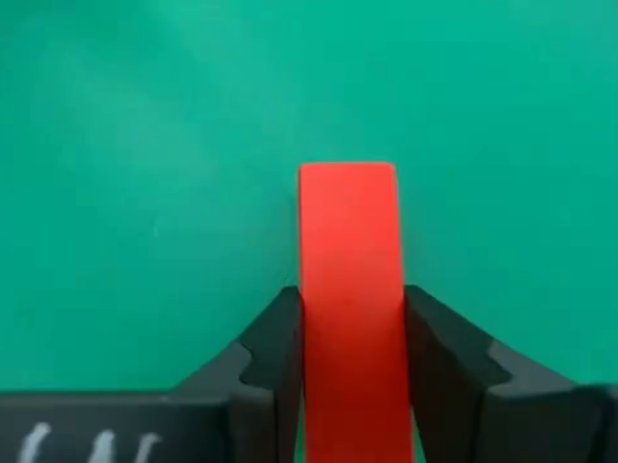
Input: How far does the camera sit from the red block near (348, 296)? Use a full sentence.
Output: Relative to the camera, the red block near (348, 296) sits at a depth of 93 mm.
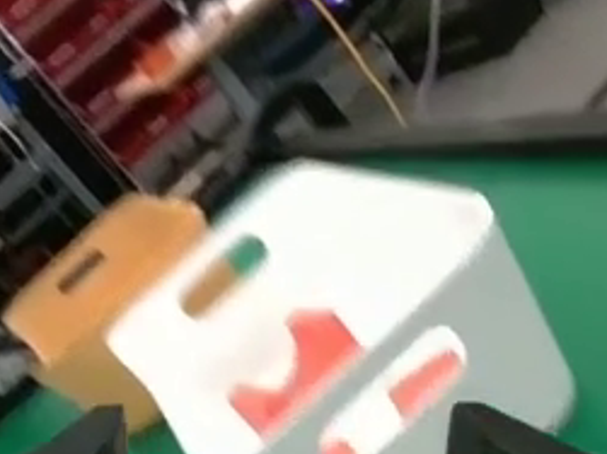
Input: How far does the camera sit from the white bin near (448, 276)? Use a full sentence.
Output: Relative to the camera, the white bin near (448, 276) sits at a depth of 246 mm.
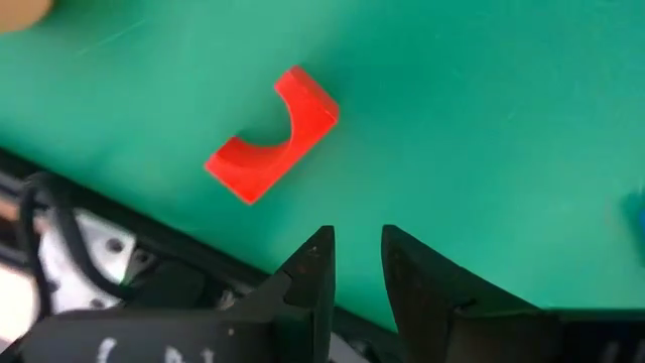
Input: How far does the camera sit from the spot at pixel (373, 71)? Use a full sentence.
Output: Relative to the camera, the spot at pixel (373, 71) sits at a depth of 150 mm.
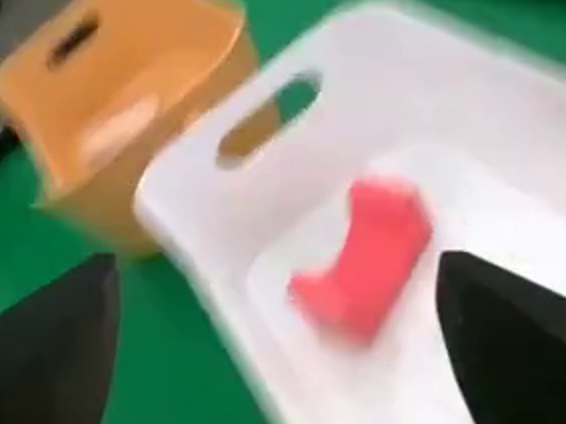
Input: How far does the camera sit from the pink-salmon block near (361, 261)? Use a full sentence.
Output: Relative to the camera, the pink-salmon block near (361, 261) sits at a depth of 275 mm.
